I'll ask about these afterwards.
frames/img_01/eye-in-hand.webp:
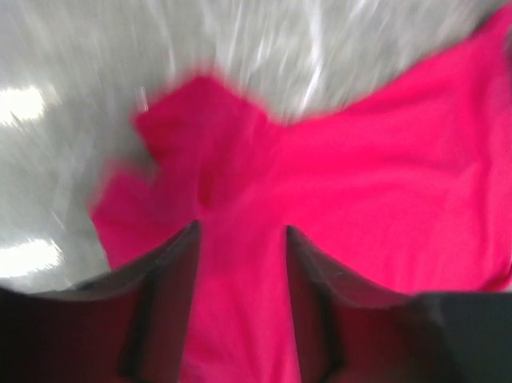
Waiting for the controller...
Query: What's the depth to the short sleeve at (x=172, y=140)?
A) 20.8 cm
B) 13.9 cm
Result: A
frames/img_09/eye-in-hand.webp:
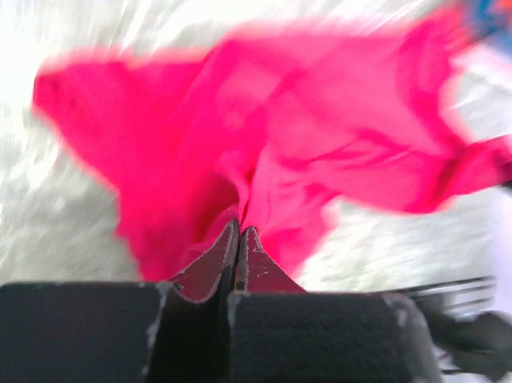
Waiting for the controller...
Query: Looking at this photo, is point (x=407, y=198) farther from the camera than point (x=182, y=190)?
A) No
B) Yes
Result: B
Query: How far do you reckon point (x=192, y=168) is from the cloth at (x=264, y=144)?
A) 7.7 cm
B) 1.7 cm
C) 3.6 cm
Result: A
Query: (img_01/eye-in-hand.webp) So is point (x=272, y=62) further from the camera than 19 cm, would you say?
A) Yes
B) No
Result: A
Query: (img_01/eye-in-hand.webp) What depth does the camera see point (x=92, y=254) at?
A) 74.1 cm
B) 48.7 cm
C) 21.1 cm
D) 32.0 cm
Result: C
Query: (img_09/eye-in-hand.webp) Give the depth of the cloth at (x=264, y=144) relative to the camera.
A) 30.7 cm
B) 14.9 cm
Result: A
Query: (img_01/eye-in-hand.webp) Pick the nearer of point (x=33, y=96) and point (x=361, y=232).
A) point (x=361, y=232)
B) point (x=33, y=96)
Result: B
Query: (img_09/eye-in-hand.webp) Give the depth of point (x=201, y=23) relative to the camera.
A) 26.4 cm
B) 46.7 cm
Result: A
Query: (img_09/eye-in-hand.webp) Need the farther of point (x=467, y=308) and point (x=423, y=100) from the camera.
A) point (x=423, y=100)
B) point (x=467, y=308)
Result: B
